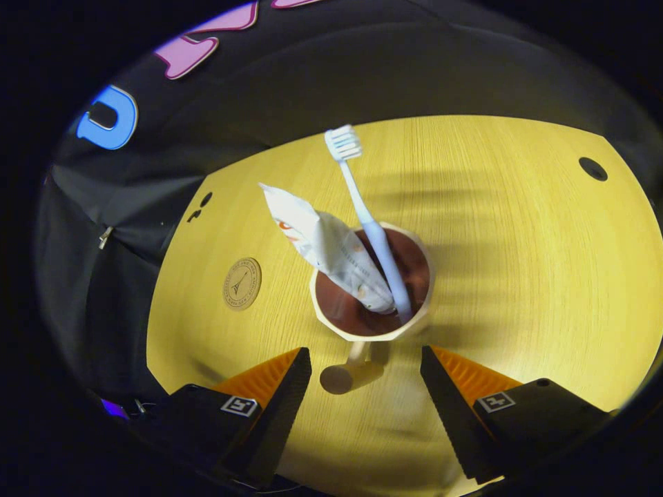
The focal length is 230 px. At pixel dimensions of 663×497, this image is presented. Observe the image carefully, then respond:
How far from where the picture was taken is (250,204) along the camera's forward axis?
1.368 feet

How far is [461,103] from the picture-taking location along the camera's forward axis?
24.0cm

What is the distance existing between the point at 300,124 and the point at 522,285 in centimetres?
45.7

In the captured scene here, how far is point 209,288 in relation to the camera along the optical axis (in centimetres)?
37.4

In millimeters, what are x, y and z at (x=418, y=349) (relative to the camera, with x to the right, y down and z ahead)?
(77, 106, 173)

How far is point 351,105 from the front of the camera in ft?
1.008

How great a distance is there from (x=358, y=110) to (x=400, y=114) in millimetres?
73

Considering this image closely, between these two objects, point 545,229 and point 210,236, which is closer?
point 545,229

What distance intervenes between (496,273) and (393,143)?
26.3cm

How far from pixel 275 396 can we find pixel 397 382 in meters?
0.139

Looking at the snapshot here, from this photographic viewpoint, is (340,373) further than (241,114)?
No

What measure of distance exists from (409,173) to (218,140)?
0.438 m

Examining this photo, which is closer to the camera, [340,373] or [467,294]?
[340,373]

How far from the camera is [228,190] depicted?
49.6 centimetres

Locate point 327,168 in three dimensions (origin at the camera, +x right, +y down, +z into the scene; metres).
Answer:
(-0.011, -0.151, 0.351)

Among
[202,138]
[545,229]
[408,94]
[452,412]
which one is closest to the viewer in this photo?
[452,412]

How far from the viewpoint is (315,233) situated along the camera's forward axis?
94 millimetres

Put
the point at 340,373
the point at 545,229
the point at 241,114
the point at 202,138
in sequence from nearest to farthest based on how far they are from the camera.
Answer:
the point at 340,373, the point at 545,229, the point at 241,114, the point at 202,138

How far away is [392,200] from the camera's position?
263 millimetres

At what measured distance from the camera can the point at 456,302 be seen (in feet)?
0.578

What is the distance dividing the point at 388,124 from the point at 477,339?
39.1 cm

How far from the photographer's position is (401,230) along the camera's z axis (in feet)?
0.419

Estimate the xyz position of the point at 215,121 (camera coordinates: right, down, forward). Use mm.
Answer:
(-249, -292, 337)
